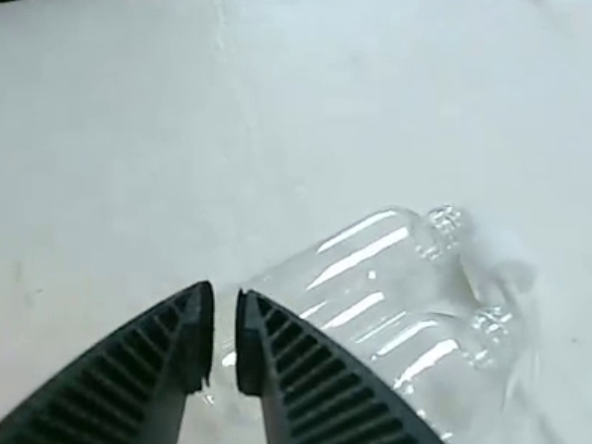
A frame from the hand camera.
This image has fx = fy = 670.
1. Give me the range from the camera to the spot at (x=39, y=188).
0.30m
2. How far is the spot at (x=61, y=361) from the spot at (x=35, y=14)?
0.27m
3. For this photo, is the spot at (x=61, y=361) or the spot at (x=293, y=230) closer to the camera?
the spot at (x=61, y=361)
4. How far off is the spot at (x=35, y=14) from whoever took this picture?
0.42m
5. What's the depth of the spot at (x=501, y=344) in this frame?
0.25m
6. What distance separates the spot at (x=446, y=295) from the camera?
0.26m
